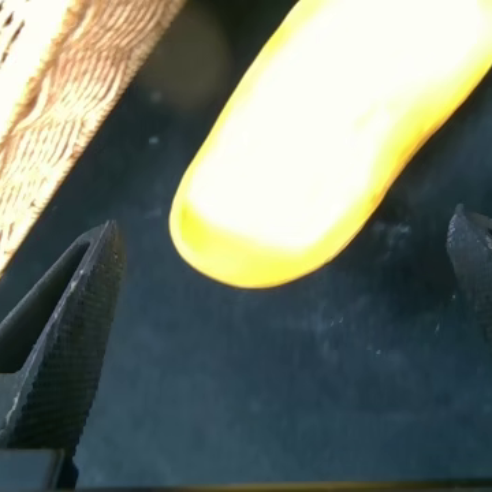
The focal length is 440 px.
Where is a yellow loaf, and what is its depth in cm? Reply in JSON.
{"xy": [369, 67], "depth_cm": 11.2}
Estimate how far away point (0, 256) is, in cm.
20.6
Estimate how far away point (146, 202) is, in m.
0.191
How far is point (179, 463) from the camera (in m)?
0.248
